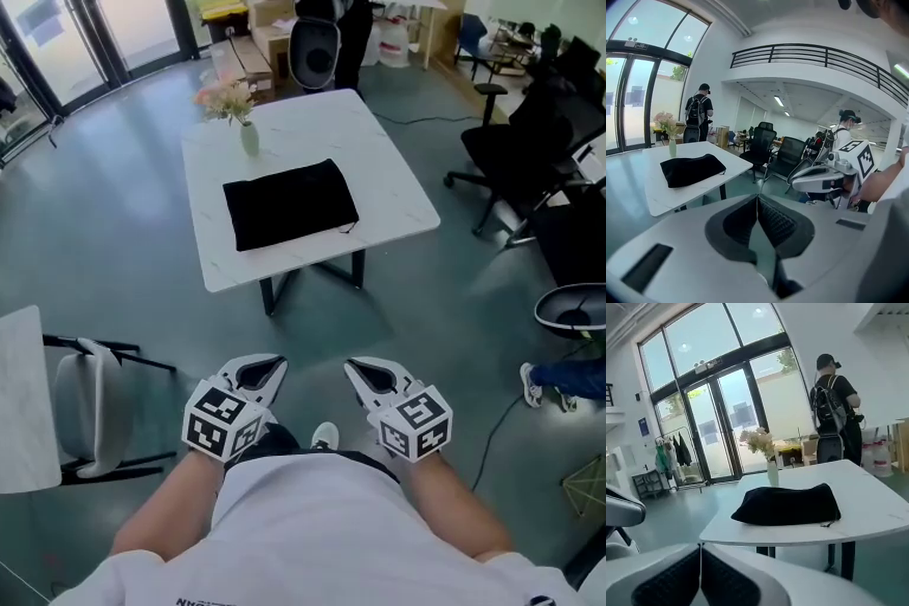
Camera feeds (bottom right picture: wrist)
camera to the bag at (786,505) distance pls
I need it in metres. 0.552 metres
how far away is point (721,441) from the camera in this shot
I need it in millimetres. 3473 millimetres
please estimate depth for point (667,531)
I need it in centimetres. 181.8 centimetres
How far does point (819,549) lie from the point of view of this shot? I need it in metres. 1.247 metres
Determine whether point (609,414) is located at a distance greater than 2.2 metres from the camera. Yes
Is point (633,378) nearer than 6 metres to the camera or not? Yes
